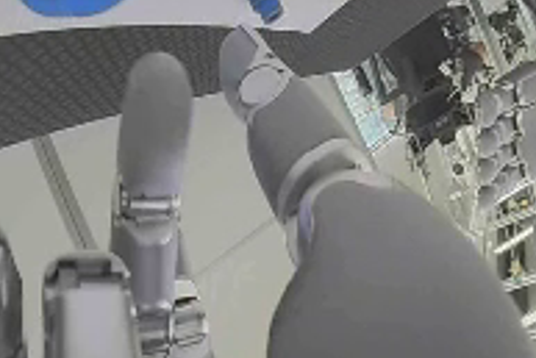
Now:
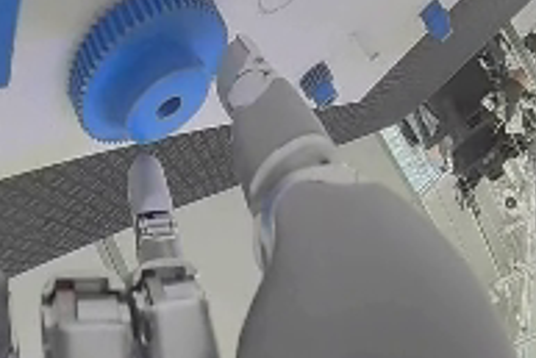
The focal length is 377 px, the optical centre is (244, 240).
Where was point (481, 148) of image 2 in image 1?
[435, 111]
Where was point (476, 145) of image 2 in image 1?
[430, 108]
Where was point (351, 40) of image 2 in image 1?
out of view
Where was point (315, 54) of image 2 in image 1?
out of view
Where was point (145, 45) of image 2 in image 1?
out of view
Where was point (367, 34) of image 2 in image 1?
out of view
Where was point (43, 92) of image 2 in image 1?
out of view
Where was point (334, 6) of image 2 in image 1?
out of view
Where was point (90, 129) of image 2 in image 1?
out of view
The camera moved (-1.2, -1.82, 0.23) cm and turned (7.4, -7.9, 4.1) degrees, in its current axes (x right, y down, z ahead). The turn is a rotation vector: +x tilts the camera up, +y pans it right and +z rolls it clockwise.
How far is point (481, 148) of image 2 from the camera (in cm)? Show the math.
Same point in image 1: (435, 111)
Lens distortion: too large to triangulate
Depth by eye ≈ 170.8 cm
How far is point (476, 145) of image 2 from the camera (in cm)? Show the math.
Same point in image 1: (430, 108)
Lens distortion: too large to triangulate
Depth by eye ≈ 172.7 cm
